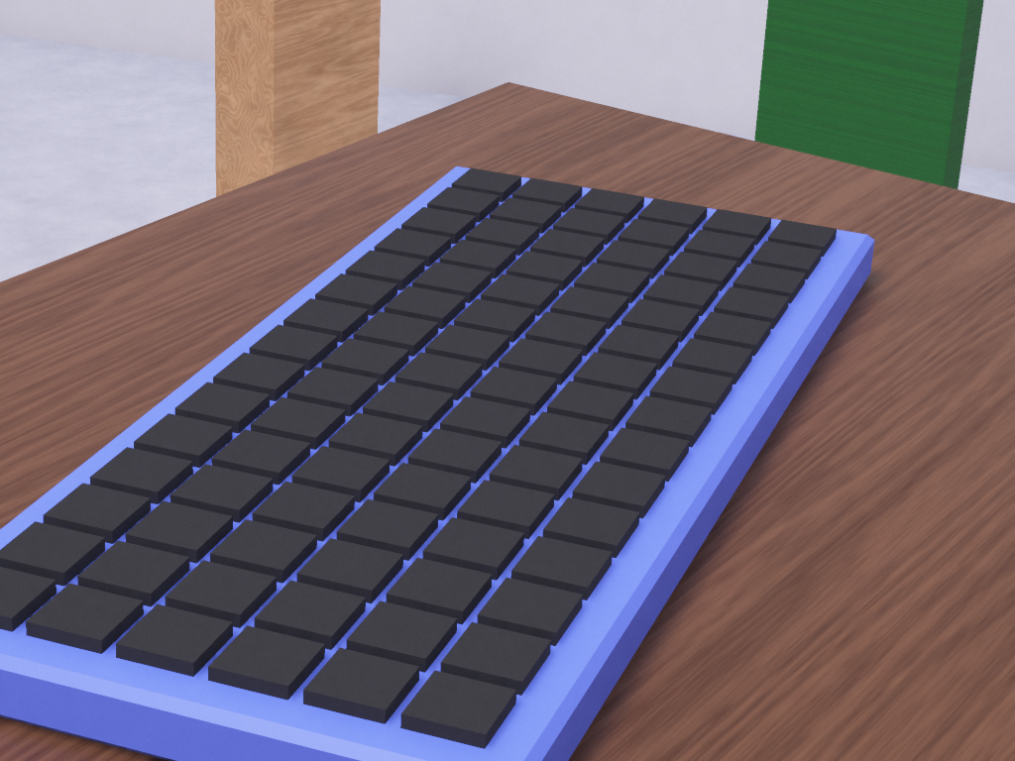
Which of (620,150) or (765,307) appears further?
(620,150)

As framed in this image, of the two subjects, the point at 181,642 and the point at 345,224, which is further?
the point at 345,224

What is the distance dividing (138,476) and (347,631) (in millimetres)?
73

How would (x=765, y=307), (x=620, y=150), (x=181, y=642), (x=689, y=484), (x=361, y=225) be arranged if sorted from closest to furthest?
(x=181, y=642) < (x=689, y=484) < (x=765, y=307) < (x=361, y=225) < (x=620, y=150)

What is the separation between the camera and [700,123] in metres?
3.779

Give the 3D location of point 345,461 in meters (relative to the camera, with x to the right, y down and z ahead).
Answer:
(-0.035, 0.018, 0.487)

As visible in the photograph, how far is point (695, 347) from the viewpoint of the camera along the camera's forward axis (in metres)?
0.553

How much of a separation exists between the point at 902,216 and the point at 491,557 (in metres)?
0.291

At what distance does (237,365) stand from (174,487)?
60 mm

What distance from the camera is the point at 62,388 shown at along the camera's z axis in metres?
0.554

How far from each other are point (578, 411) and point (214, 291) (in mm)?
142

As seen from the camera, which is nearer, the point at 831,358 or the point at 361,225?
the point at 831,358

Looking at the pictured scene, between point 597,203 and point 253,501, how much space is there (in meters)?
0.207

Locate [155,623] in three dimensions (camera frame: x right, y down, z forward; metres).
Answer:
(-0.066, 0.046, 0.421)

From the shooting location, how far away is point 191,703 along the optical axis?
1.322 feet

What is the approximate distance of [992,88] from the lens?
3613mm

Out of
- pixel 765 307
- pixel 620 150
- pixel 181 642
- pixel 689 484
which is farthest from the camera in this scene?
pixel 620 150

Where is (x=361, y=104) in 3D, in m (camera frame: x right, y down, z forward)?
(-0.186, -0.350, 2.848)

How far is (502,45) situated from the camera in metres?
3.828

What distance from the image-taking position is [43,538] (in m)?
0.449

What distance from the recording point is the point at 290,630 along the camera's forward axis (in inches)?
16.64

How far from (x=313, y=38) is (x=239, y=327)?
7.142 ft

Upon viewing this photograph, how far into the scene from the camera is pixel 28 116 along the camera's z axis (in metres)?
3.674
